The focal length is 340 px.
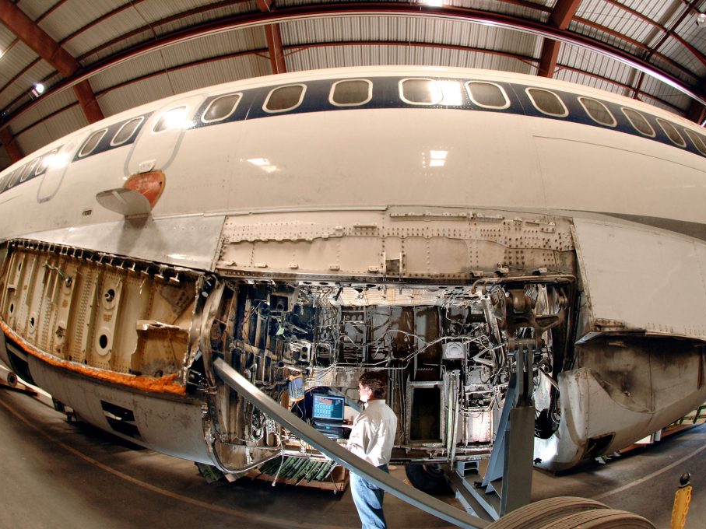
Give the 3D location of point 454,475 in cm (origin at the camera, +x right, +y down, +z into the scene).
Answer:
(148, 305, 485)

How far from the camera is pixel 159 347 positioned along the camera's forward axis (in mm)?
3330

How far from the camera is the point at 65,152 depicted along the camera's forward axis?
521 centimetres

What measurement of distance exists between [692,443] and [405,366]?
5.99 m

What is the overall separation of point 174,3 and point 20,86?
855cm

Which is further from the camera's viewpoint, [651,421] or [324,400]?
[324,400]

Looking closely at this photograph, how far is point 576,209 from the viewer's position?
3.31 m

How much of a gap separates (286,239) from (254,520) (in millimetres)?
3445

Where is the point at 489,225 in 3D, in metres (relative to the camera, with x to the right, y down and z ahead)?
(1.32, -0.37, 3.21)

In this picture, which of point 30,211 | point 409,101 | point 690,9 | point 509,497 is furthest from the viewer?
point 690,9

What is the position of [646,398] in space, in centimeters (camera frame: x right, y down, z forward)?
(283, 129, 319)

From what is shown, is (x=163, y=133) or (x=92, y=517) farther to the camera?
(x=163, y=133)

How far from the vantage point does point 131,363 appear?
3.30m

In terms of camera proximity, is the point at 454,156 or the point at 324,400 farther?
the point at 324,400

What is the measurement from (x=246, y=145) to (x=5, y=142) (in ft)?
66.4

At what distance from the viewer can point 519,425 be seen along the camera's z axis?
9.75 feet

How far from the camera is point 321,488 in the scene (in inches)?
199

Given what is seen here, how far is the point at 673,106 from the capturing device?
13843 mm

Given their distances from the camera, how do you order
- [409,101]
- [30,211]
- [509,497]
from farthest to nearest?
1. [30,211]
2. [409,101]
3. [509,497]

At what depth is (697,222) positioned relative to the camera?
3474 millimetres

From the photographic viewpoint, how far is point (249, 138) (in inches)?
150

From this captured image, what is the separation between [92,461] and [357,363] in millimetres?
3754

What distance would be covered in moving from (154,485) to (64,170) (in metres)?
4.45
